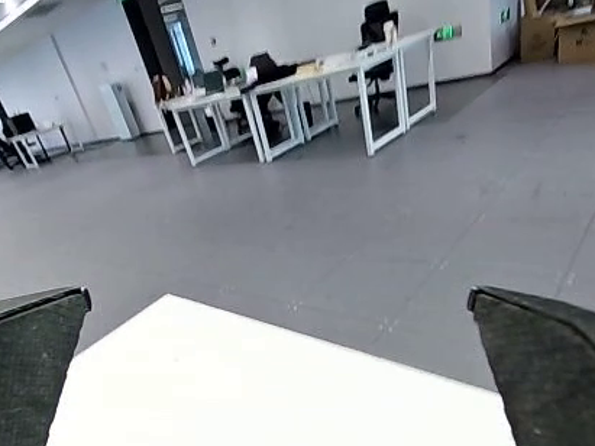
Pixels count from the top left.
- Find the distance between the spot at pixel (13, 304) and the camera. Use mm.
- about 80 millimetres
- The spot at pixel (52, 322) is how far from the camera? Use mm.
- about 85 millimetres
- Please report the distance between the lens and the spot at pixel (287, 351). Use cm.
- about 52.1 centimetres
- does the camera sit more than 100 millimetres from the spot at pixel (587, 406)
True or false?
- false
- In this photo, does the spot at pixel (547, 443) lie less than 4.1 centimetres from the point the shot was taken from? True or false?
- false
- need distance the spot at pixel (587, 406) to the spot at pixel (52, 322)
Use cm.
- about 9.4 centimetres
